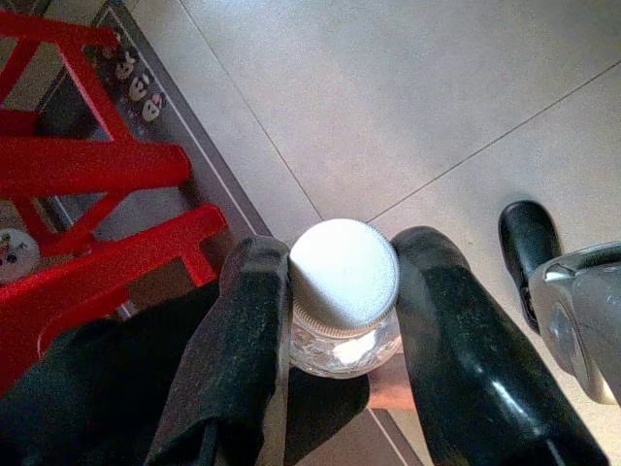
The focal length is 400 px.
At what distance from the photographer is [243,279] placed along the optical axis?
7.4 cm

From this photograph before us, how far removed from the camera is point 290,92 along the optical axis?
70.1cm

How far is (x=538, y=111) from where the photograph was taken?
561 mm

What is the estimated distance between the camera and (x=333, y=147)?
2.263 ft

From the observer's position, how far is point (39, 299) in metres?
0.453

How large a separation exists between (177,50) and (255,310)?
844 mm

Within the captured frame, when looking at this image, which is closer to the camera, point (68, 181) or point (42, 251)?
point (68, 181)

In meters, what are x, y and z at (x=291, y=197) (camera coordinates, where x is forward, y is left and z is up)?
(0.740, 0.036, 0.061)

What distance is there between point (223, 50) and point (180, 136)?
7.17 inches

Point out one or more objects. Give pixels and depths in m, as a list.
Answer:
- white cap [344,292]: 0.088 m

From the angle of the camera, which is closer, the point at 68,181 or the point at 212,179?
the point at 68,181

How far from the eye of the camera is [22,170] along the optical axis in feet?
1.766

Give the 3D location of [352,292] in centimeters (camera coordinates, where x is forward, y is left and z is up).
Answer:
(8.7, -0.9, -1.4)

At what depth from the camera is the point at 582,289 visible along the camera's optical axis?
275 millimetres

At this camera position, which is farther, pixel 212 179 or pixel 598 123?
pixel 212 179

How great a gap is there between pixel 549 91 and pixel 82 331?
2.068 ft

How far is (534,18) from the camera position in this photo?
1.775 ft

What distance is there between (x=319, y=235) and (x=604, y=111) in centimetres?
61.2
